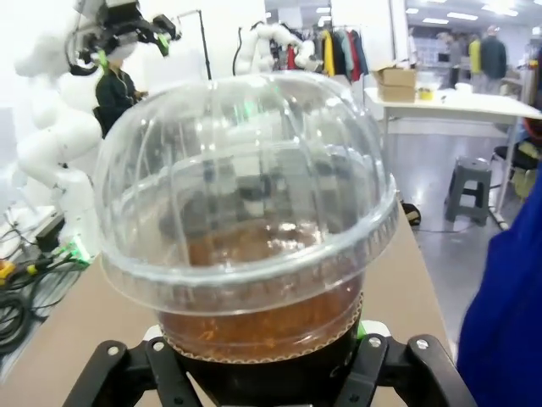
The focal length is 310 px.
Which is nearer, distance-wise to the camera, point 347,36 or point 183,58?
point 183,58

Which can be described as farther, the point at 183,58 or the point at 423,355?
the point at 183,58

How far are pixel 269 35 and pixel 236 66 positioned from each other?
0.343 metres

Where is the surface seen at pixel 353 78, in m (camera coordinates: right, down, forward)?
(0.990, -1.600, 3.402)

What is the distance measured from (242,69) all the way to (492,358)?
2257mm

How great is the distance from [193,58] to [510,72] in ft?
18.733

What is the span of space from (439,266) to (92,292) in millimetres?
1722

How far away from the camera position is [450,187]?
78.25 inches

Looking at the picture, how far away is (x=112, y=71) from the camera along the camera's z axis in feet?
7.646

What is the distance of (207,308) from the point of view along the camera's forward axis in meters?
0.070

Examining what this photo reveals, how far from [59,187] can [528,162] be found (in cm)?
276.8

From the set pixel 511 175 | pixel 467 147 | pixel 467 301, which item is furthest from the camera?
pixel 467 147

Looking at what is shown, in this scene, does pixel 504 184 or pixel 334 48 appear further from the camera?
pixel 334 48

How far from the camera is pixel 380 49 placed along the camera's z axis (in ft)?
13.118

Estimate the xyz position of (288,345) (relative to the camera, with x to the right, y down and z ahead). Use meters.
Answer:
(0.004, 0.036, 0.077)

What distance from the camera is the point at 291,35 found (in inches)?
81.73

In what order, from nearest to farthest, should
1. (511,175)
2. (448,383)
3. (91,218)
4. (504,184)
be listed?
(448,383) < (91,218) < (504,184) < (511,175)

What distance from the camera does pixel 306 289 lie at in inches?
2.82

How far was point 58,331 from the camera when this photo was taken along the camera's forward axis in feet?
1.221

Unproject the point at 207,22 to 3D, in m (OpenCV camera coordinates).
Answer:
(-0.537, -1.583, 2.216)

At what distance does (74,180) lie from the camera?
2.272ft

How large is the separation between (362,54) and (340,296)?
13.431ft

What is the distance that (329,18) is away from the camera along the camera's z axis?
13.512 ft
